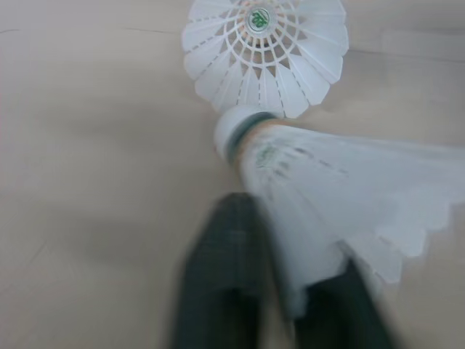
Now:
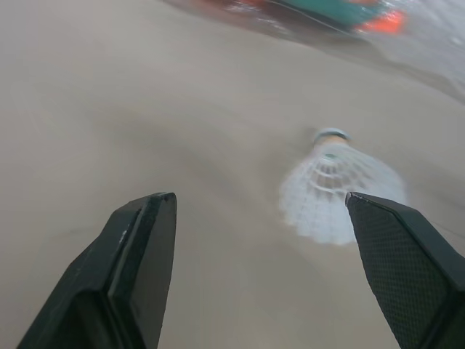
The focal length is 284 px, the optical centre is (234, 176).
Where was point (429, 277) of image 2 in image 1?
on the gripper
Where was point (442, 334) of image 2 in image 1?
on the gripper
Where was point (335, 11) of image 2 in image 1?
out of view
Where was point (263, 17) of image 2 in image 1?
out of view
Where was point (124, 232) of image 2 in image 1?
on the gripper
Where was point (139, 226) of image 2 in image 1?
on the gripper
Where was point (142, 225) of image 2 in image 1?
on the gripper
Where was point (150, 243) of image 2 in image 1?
on the gripper
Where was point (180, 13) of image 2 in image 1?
out of view
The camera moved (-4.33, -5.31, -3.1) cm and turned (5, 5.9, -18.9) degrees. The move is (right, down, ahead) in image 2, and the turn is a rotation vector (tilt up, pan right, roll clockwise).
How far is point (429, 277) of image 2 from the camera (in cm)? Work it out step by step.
Same point in image 1: it moves with the camera, so can't triangulate
Depth ≈ 6.1 cm
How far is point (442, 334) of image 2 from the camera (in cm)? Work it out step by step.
Same point in image 1: it moves with the camera, so can't triangulate
Depth ≈ 5.8 cm
